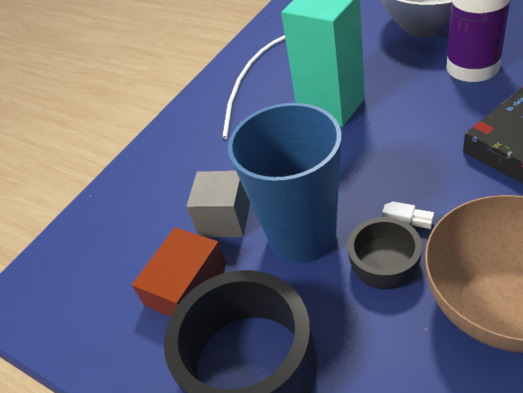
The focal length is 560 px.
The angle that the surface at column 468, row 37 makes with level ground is 90°.
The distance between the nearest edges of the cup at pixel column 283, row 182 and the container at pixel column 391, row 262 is 1.4 centimeters.
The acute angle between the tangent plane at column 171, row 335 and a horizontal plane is 0°.
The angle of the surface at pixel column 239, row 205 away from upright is 0°.
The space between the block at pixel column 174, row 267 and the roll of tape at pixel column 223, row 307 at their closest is 1.5 centimeters.
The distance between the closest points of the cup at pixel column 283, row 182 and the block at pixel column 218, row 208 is 1.8 centimeters.
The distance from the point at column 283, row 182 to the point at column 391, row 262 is 11.9 centimeters.
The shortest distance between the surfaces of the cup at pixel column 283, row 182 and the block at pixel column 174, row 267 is 3.5 centimeters.
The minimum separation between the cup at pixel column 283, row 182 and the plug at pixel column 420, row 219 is 3.7 centimeters.
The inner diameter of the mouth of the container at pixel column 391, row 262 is 4.4 centimeters.
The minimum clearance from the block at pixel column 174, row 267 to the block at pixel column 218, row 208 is 1.5 centimeters.
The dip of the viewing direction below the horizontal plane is 46°.
